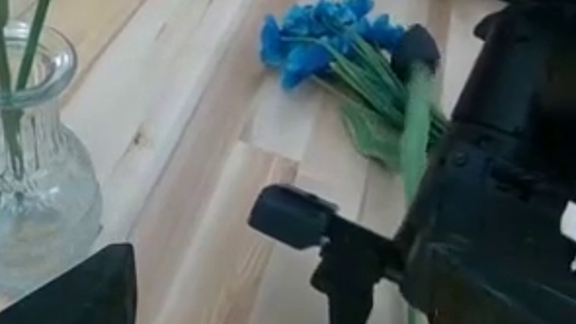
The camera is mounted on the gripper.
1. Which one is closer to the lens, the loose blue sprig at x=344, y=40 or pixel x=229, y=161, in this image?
Pixel x=229, y=161.
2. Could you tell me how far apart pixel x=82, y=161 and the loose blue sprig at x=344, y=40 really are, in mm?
Approximately 246 millimetres.
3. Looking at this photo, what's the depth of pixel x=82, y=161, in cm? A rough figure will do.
Approximately 29 centimetres.
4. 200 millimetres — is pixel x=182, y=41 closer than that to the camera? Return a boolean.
False
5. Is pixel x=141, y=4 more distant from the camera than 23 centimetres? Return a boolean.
True
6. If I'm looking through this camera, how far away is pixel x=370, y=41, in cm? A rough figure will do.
Approximately 48 centimetres.
